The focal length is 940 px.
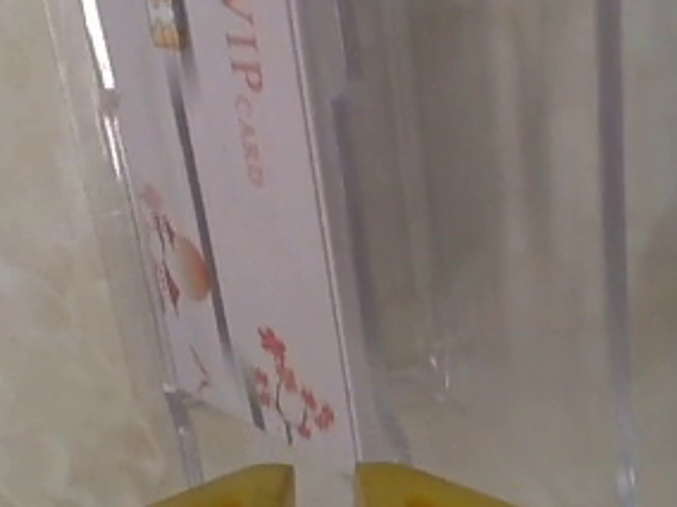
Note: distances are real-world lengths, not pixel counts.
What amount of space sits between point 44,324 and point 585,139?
115 millimetres

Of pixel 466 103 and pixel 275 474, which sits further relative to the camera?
pixel 466 103

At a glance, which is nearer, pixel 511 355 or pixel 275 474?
pixel 275 474

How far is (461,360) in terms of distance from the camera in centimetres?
20.2

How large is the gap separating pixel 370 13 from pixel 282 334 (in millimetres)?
61

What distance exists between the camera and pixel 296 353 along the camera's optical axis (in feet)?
0.502

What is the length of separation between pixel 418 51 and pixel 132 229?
0.066m

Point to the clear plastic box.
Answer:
(513, 167)

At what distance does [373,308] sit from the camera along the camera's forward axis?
0.195 m

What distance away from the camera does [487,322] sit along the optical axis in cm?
19.8

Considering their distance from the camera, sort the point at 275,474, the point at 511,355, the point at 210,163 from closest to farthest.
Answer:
the point at 275,474 < the point at 210,163 < the point at 511,355

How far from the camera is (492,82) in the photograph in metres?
0.176

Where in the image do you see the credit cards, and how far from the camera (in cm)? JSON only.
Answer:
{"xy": [227, 220], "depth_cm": 15.1}

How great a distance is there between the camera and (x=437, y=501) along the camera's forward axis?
8.4 cm

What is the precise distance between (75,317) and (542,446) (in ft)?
0.344

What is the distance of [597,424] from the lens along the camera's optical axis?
0.692ft

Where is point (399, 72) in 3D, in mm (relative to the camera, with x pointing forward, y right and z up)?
(174, 11, 34)

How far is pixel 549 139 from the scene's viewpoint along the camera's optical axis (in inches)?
7.16

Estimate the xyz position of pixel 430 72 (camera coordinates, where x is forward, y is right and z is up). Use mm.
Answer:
(175, 17, 34)
